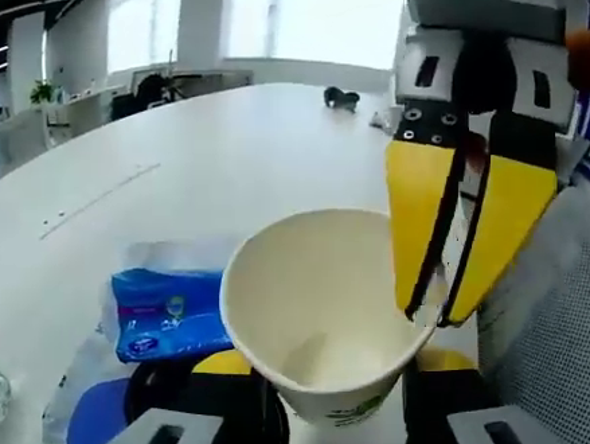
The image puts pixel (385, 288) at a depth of 108 mm.
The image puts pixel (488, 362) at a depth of 197 mm.
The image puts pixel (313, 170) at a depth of 514 mm.
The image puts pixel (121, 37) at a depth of 2867 mm.
